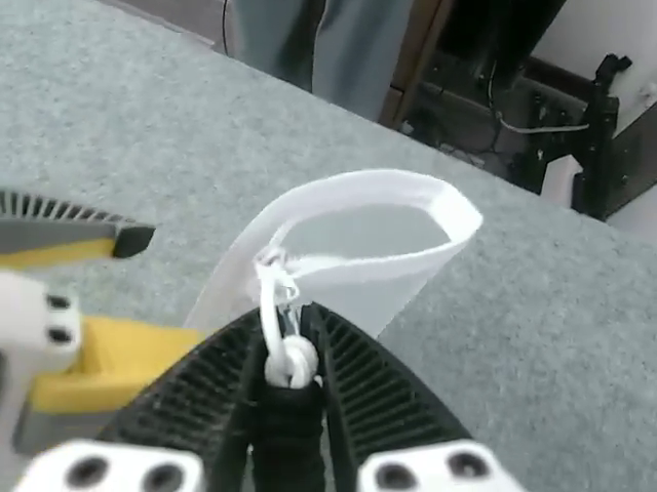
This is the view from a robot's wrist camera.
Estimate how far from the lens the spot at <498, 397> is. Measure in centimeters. About 35.9 cm
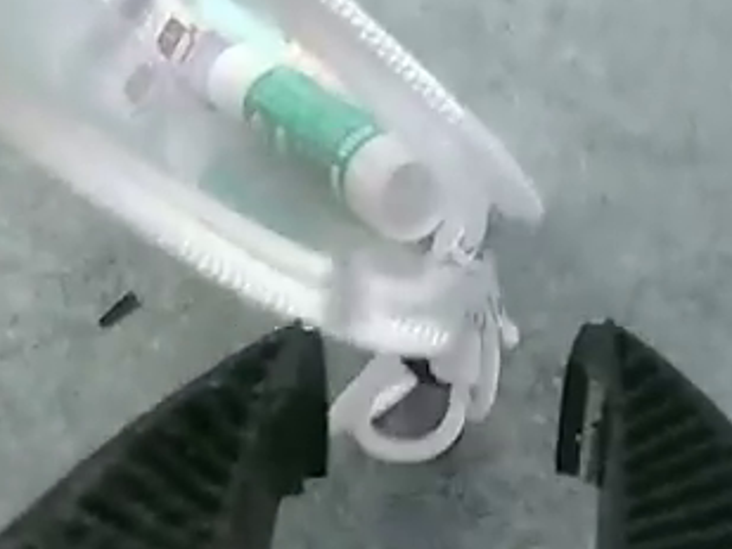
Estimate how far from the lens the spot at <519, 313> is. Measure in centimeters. About 32.7 cm
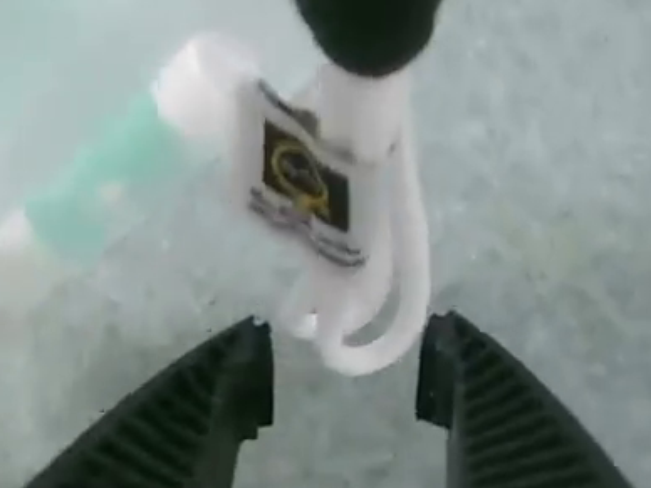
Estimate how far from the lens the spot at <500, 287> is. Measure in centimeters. About 31.5 cm
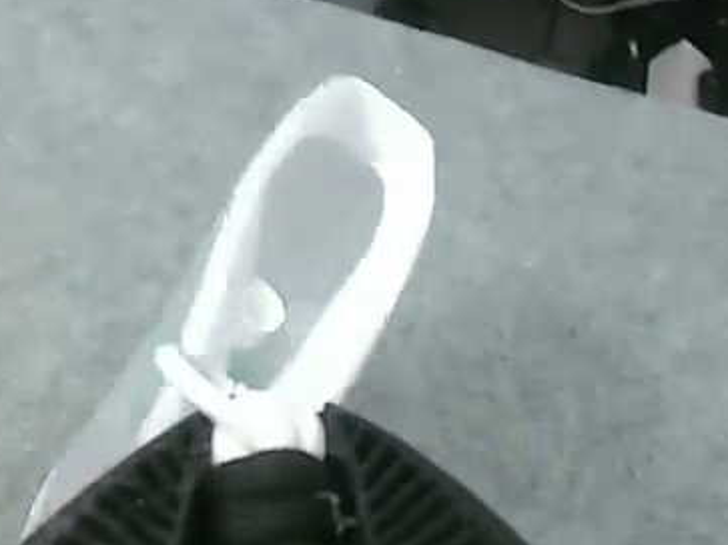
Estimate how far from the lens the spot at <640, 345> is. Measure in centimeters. About 42.2 cm
